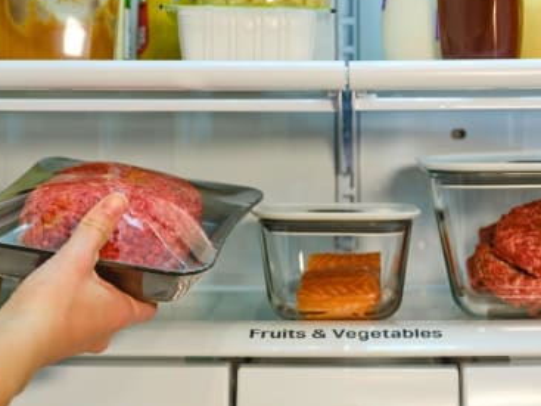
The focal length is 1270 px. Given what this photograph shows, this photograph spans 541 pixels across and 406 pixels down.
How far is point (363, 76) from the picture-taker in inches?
50.5

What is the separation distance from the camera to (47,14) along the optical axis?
1.40 meters

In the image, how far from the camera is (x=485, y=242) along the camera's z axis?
4.59 feet

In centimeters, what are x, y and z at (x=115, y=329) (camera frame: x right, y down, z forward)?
(-14, 12, 117)

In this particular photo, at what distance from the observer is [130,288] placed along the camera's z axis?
121 centimetres

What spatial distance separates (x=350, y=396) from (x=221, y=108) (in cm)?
34

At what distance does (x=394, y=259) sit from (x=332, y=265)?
69 mm

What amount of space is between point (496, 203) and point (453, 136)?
27cm

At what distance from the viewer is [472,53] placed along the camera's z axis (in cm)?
138

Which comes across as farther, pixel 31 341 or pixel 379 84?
pixel 379 84

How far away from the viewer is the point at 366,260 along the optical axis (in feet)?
4.59

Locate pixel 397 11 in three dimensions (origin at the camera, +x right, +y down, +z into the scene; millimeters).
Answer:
(147, -221, 1466)

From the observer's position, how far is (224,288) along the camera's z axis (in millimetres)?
1672

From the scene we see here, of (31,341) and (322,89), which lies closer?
(31,341)

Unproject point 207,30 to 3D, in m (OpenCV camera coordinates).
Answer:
(-0.07, -0.19, 1.38)

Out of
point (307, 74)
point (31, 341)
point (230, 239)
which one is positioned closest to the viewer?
point (31, 341)

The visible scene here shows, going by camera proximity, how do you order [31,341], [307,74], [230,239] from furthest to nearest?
[230,239] > [307,74] > [31,341]

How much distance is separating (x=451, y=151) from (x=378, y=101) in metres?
0.31

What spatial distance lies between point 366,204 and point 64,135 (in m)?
0.45

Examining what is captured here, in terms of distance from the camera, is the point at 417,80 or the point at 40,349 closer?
the point at 40,349

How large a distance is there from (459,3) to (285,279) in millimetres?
359

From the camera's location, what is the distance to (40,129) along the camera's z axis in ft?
5.59

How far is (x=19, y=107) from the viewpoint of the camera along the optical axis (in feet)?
4.66
